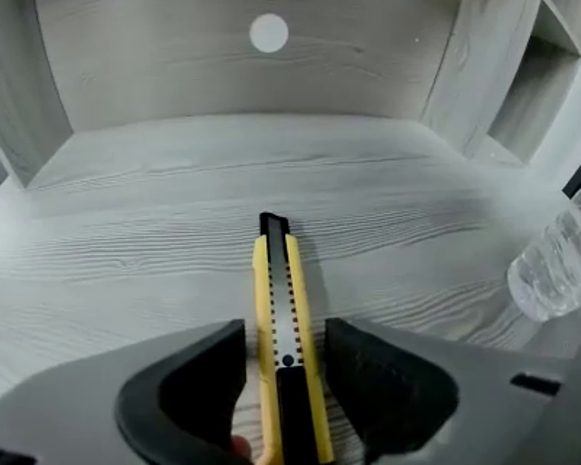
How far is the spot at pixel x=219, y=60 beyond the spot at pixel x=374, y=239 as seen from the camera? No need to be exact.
The spot at pixel x=219, y=60 is more remote from the camera than the spot at pixel x=374, y=239 by 0.07 metres.
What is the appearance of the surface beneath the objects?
The surface is pale grey with a visible wood-grain pattern.
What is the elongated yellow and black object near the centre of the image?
It is a utility knife with a retractable blade.
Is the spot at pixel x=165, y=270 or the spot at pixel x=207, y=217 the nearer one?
Of the spot at pixel x=165, y=270 and the spot at pixel x=207, y=217, nearest the camera position is the spot at pixel x=165, y=270.
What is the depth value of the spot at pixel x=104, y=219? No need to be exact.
From the viewpoint of this photo, the spot at pixel x=104, y=219 is 0.15 metres away.
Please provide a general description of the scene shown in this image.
A yellow and black utility knife is positioned between the dark fingers of a gripper, above a pale surface with a wood-grain pattern. A clear, transparent object is partly visible at the right edge, and upright panels with a white circular spot stand in the background.
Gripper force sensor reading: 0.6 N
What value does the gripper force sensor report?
0.6 N
